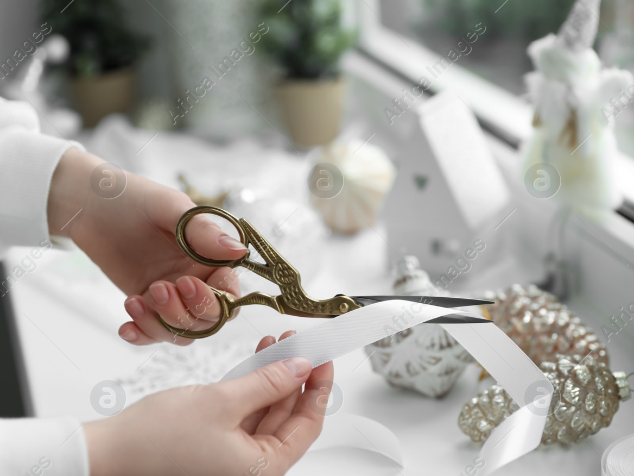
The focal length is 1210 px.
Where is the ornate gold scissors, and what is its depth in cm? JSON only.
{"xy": [290, 283], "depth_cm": 47.1}
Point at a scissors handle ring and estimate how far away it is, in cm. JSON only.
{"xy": [212, 330], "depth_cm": 47.8}
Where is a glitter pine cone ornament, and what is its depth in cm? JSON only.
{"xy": [566, 407], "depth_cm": 49.2}
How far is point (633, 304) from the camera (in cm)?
57.4
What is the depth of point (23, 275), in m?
0.680
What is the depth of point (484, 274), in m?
0.655
